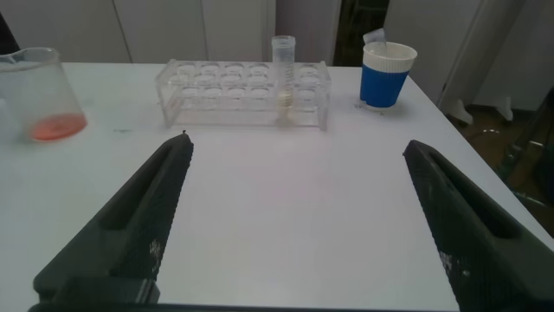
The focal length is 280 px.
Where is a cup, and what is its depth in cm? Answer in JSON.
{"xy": [389, 56], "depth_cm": 43.2}
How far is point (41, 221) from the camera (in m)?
0.28
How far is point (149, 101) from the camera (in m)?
0.48
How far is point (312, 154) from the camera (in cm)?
37.1
